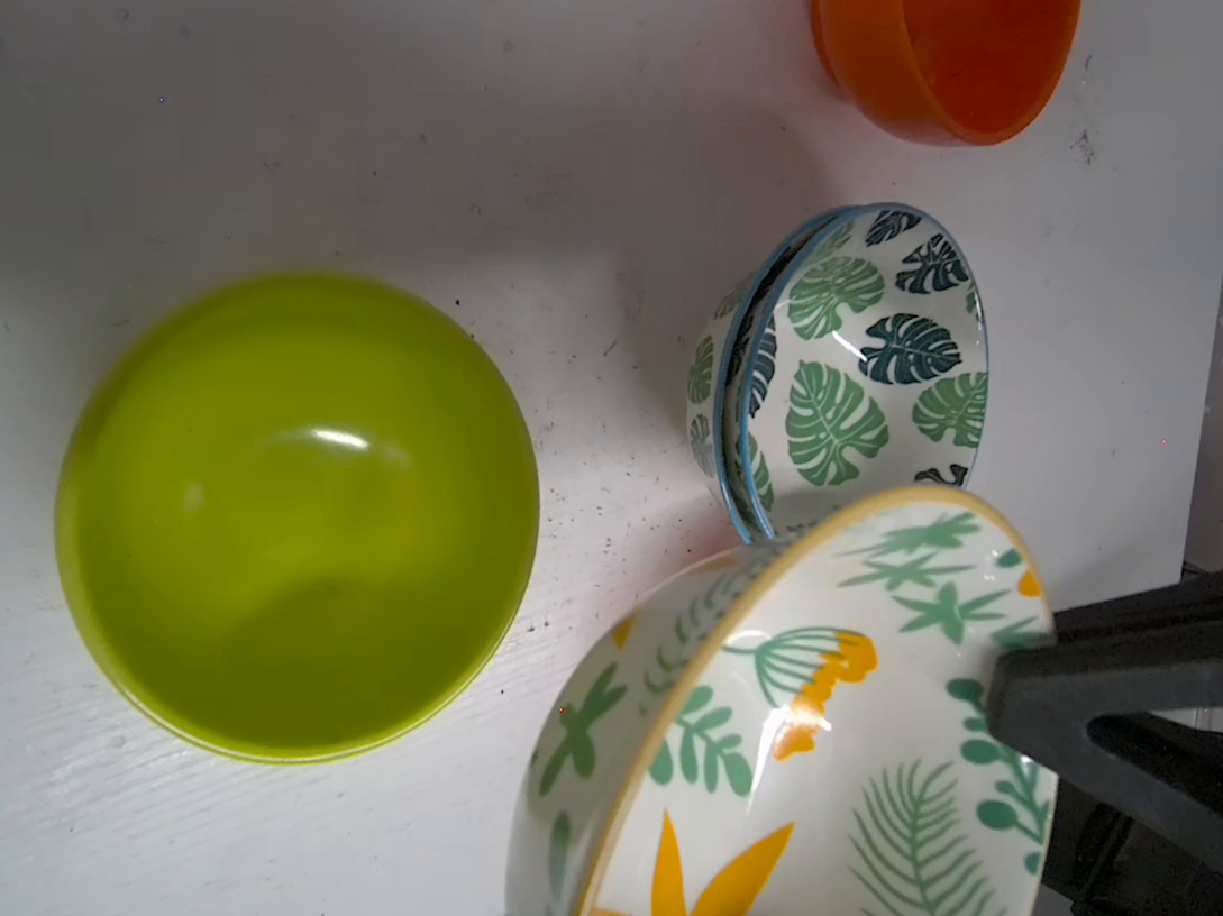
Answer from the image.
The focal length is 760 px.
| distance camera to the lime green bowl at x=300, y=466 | 22 cm |
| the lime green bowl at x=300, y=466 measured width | 11 cm |
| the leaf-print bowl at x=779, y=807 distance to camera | 15 cm |
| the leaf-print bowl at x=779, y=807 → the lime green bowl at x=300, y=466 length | 15 cm |
